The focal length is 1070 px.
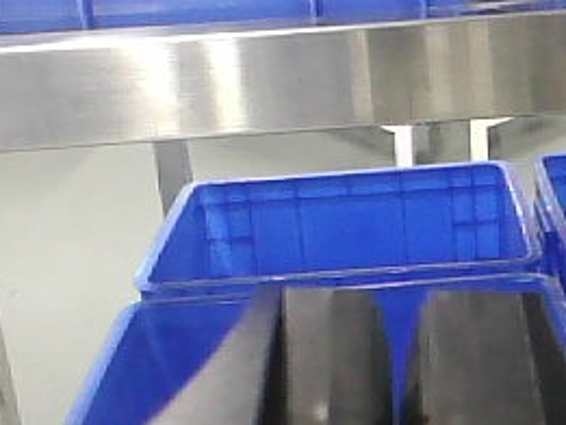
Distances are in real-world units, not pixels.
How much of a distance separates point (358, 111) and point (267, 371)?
499 millimetres

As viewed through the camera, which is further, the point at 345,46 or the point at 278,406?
the point at 345,46

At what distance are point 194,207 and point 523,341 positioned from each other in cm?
125.7

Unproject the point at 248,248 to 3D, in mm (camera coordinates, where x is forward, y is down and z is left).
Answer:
(1407, 46, 44)

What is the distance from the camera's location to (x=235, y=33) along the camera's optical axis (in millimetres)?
589

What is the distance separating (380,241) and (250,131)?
82.0 centimetres

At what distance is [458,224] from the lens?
1401mm

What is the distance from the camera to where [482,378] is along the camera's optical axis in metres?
0.100

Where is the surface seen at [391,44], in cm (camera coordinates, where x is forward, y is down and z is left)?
(57.7, -9.2, -5.9)

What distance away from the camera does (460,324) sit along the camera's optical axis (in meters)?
0.108

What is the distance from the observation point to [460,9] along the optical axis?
59.4 centimetres

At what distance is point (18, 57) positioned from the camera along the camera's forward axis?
59.6 centimetres

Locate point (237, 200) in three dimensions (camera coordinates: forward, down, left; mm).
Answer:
(1383, -16, 57)

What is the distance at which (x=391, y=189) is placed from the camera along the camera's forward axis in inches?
54.58

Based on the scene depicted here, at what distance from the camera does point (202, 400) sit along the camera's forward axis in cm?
9.6

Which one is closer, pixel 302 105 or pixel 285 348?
pixel 285 348

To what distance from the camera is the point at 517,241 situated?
1276mm

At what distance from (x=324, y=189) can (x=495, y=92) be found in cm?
80.2

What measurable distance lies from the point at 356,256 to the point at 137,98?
33.14 inches

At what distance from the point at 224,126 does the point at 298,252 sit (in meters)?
0.814
